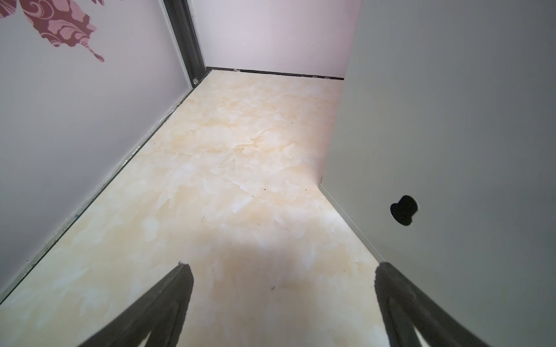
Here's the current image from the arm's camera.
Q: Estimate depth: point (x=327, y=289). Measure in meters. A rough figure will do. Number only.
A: 0.15
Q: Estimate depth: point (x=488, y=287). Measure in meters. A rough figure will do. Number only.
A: 0.09
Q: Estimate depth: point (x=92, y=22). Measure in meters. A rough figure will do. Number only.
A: 0.25
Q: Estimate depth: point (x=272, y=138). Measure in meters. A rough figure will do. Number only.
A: 0.27
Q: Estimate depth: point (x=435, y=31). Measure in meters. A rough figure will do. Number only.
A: 0.08
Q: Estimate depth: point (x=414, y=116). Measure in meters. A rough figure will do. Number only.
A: 0.10
